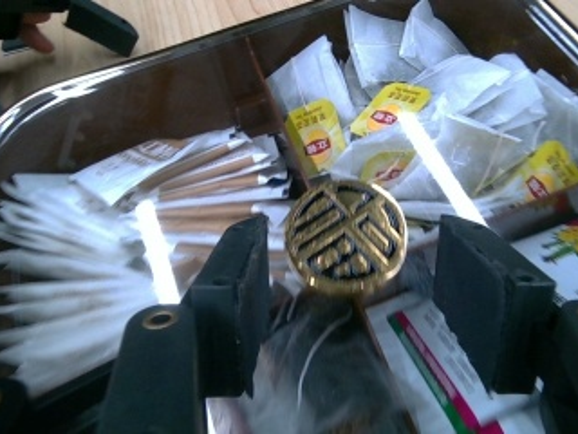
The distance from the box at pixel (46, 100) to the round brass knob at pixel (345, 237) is 6 inches.
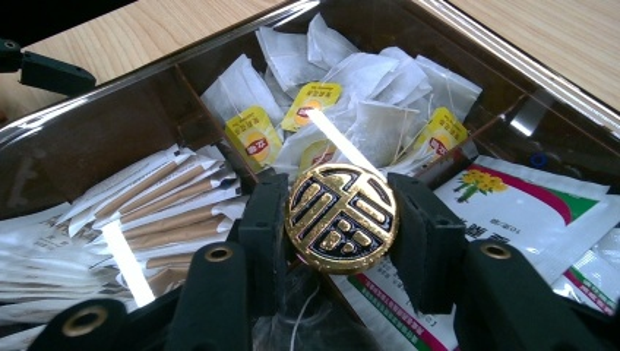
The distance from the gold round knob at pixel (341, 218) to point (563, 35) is 11 inches.
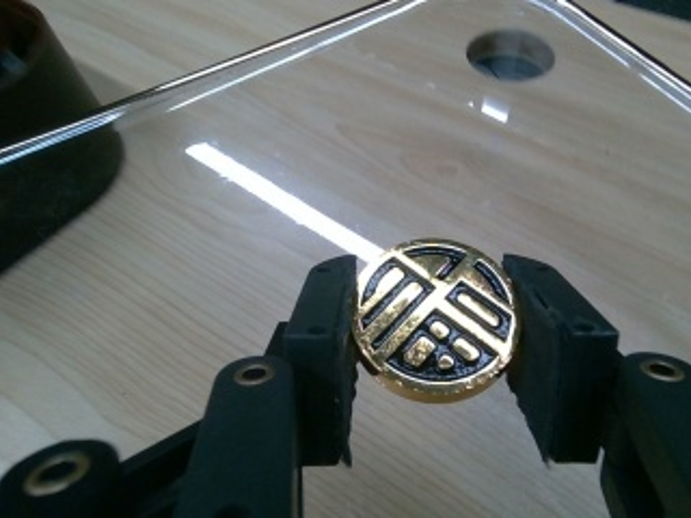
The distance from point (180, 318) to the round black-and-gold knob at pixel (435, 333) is 5 inches.
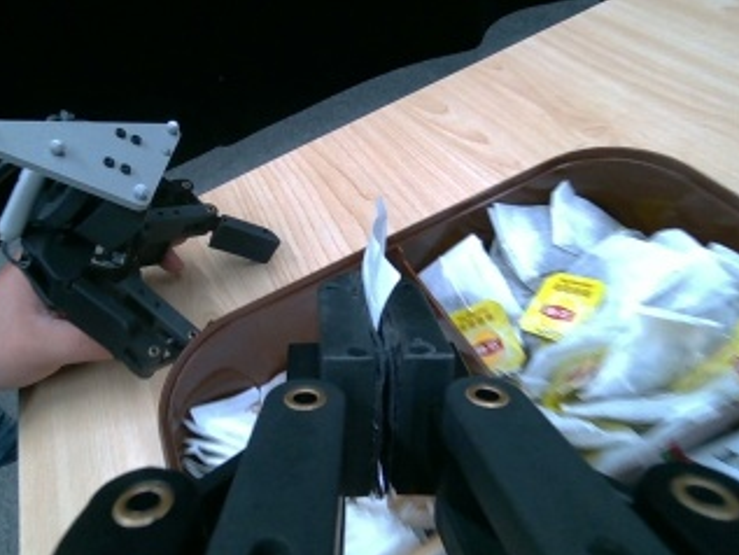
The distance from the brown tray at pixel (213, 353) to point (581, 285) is 6 inches.
